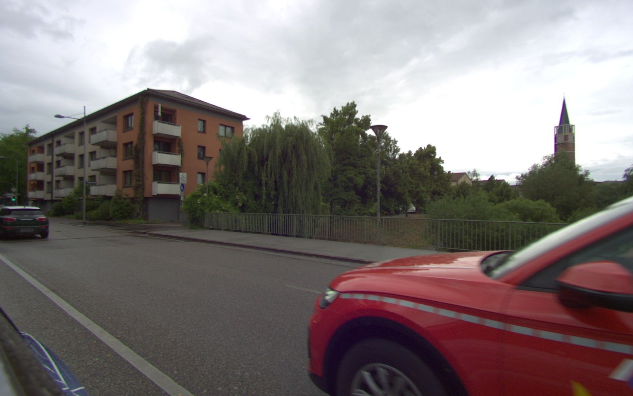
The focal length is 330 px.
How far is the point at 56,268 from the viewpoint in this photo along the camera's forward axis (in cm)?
785

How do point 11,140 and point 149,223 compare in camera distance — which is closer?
point 149,223

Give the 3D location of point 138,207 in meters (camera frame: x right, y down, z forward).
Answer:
(-16.10, 0.97, 30.60)

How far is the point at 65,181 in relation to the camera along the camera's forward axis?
45292 mm

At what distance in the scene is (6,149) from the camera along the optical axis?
6518cm

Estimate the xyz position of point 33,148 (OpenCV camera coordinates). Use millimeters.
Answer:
(-46748, -7825, 55197)

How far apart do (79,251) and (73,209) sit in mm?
36910

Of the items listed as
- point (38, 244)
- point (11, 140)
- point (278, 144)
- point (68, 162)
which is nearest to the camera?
point (38, 244)

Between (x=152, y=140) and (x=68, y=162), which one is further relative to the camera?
(x=68, y=162)

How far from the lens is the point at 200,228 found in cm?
1987

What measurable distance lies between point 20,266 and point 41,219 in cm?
787

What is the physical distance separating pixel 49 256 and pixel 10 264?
160 cm

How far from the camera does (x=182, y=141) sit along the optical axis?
3306 centimetres

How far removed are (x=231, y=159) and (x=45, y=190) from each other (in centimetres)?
4447

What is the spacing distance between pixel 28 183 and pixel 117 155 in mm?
35952

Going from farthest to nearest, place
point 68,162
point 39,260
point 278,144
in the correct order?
point 68,162 → point 278,144 → point 39,260

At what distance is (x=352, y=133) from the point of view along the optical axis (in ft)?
102

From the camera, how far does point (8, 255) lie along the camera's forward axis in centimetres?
999

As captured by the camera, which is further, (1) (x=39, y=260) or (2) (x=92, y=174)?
(2) (x=92, y=174)

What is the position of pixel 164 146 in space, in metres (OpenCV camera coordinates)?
(-14.70, -4.87, 32.89)

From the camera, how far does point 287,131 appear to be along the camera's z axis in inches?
940

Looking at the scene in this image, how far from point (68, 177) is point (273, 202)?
1350 inches

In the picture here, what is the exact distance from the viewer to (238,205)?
21.0 meters
